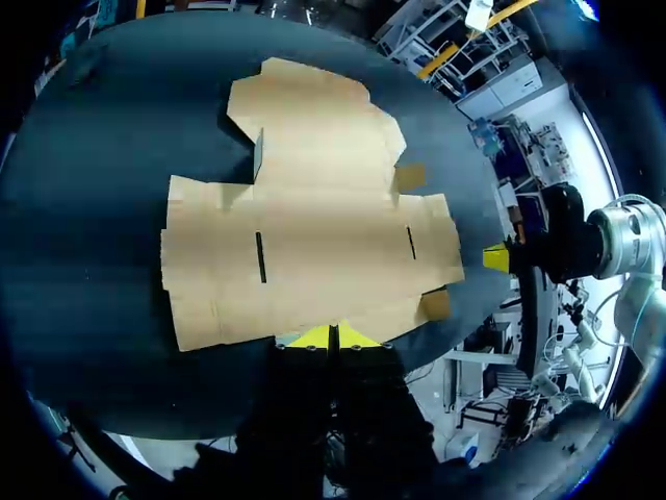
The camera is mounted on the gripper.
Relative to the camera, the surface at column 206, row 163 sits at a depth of 17.2 cm.
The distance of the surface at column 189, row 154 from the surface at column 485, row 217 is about 58.2 cm.
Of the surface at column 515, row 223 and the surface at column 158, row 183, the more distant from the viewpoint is the surface at column 515, row 223.
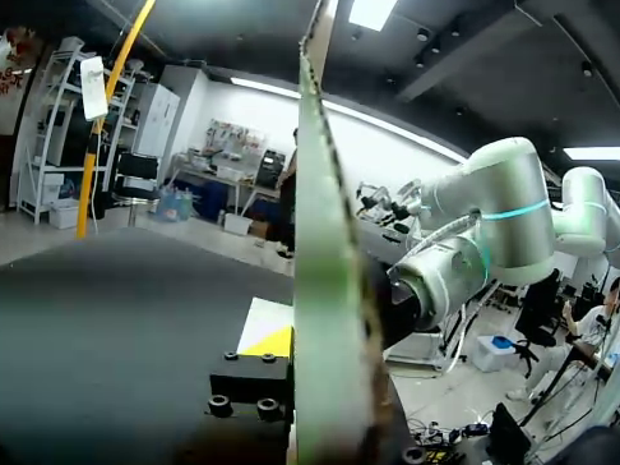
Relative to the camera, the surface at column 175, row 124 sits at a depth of 393.2 cm.
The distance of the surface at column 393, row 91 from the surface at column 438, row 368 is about 428.0 cm.
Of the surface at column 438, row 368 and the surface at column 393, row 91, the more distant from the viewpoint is the surface at column 393, row 91.
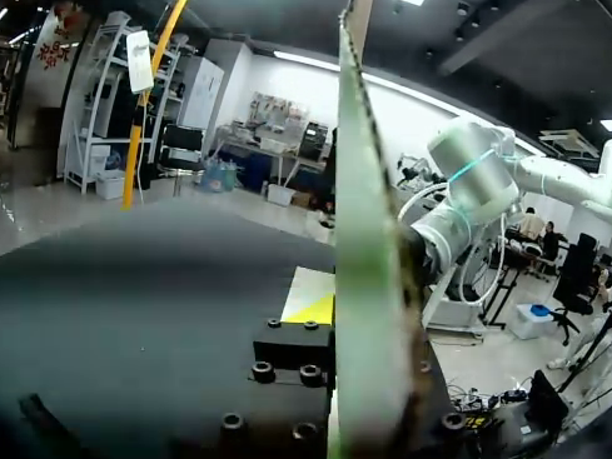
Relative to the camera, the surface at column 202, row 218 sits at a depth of 64.6 cm.
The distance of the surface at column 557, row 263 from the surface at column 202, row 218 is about 698.9 cm.
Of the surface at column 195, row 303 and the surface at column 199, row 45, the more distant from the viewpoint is the surface at column 199, row 45.
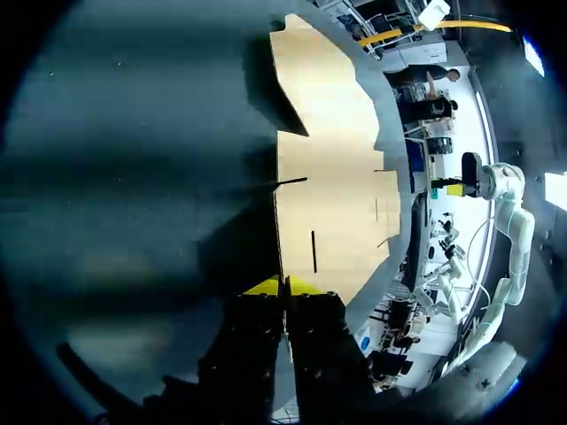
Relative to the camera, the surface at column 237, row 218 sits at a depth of 12.3 cm.
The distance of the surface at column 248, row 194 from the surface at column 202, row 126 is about 5.7 cm.
